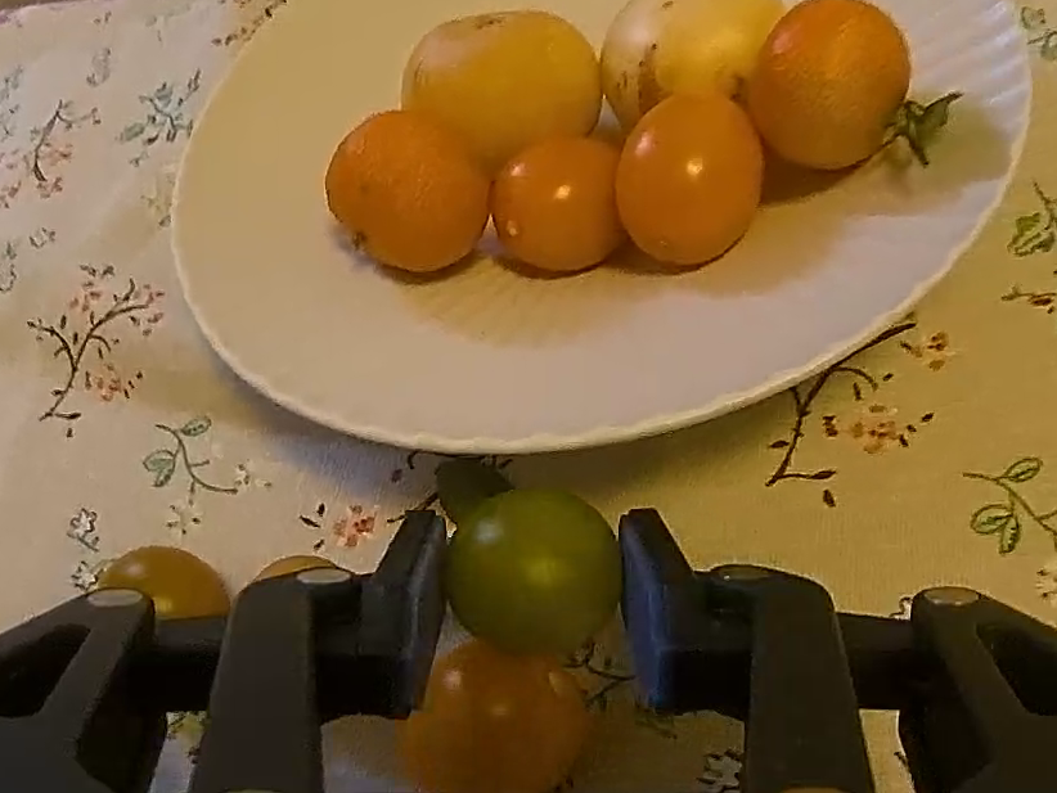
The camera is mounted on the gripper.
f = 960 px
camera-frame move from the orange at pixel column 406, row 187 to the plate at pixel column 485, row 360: 18 millimetres right, 37 millimetres down and 14 millimetres back
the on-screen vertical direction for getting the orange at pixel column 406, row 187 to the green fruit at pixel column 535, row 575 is down
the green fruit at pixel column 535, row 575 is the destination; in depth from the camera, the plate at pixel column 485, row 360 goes closer
